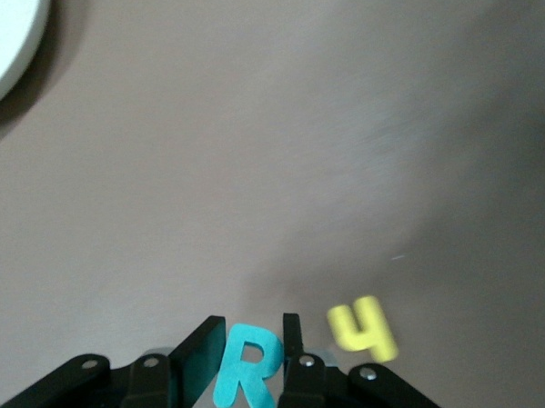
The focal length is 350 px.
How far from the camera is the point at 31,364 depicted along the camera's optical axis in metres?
0.206

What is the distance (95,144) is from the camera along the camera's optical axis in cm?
22.2

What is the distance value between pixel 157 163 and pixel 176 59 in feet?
0.221

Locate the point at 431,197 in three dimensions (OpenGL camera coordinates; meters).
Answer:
(0.086, 0.003, -0.190)

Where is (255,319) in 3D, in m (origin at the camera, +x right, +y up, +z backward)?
(-0.010, -0.064, -0.193)

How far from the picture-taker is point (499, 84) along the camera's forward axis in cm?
19.4

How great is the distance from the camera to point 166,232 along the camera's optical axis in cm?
20.7

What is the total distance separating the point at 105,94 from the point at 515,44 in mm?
244

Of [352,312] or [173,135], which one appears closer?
[352,312]

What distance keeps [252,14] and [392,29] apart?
0.279 ft

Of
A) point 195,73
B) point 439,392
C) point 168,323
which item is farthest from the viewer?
point 195,73

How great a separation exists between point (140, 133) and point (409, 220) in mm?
167

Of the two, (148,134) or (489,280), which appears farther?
(148,134)

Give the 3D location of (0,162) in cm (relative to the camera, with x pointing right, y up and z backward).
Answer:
(-17.8, 2.7, -22.9)

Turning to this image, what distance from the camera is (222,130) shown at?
0.694 feet

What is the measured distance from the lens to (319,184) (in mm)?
199

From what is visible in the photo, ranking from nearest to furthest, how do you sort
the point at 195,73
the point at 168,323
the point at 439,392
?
the point at 439,392 → the point at 168,323 → the point at 195,73

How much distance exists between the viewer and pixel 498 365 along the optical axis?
6.86 inches

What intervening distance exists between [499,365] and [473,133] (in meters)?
0.122

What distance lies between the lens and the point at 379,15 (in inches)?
8.22

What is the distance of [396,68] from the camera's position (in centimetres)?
20.3

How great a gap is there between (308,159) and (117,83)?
133mm

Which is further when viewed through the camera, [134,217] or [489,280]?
[134,217]
